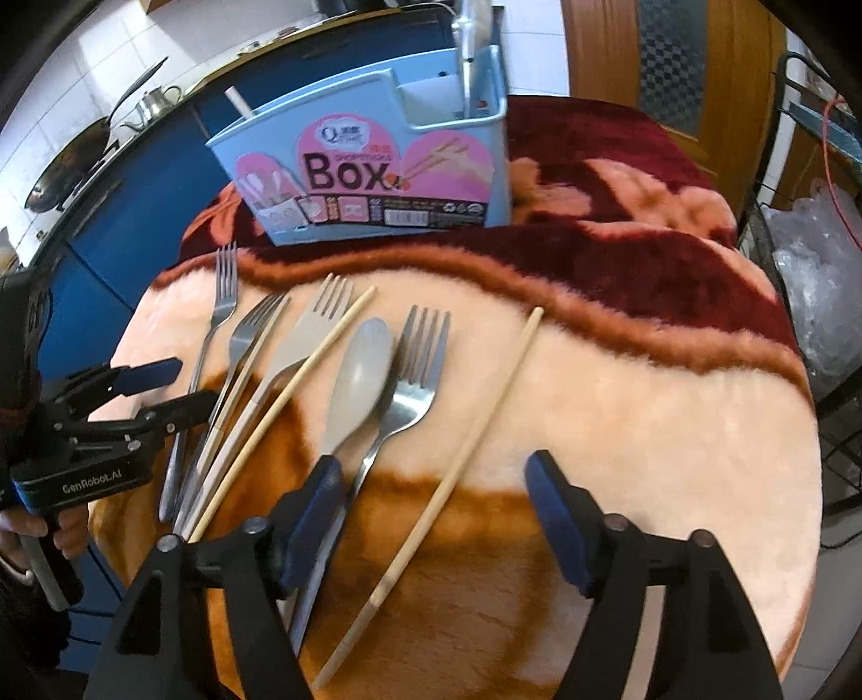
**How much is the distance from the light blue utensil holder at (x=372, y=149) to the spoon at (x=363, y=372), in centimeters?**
11.9 cm

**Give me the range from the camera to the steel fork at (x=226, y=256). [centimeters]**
23.2 cm

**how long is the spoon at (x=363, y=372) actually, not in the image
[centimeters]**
5.7 cm

